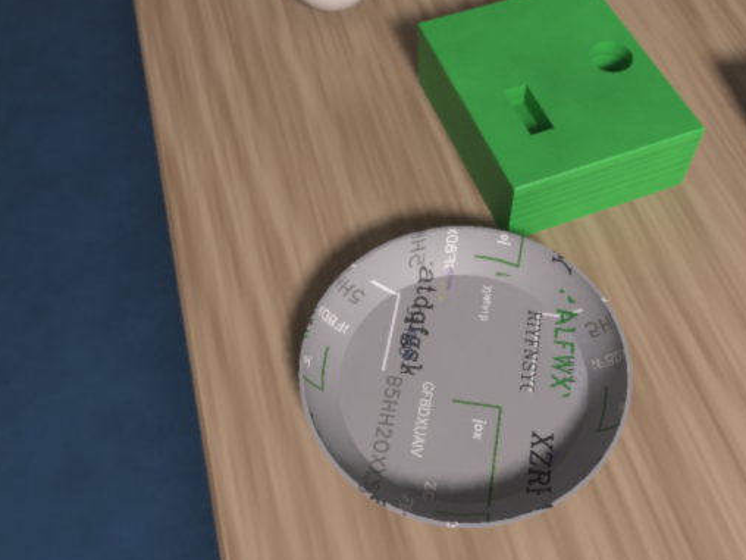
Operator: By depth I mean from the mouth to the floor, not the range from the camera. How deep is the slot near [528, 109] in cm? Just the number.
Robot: 1.0
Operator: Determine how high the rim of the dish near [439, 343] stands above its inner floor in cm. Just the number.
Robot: 1.5
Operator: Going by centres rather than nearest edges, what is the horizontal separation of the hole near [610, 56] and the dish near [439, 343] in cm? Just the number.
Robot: 13.9
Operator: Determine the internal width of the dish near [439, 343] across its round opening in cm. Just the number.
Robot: 10.6
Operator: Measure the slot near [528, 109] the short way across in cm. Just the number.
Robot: 1.0
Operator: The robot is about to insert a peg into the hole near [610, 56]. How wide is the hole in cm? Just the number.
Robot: 1.7
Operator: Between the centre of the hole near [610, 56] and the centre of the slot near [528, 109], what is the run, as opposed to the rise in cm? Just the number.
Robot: 4.5
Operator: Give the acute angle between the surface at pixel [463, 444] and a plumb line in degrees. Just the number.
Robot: 90
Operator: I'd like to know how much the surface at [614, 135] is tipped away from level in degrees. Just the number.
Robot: 0
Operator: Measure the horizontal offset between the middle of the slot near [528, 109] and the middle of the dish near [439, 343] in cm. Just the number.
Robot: 10.1
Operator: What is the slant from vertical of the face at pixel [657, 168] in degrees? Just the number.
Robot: 0
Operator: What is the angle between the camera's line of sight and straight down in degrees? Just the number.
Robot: 32
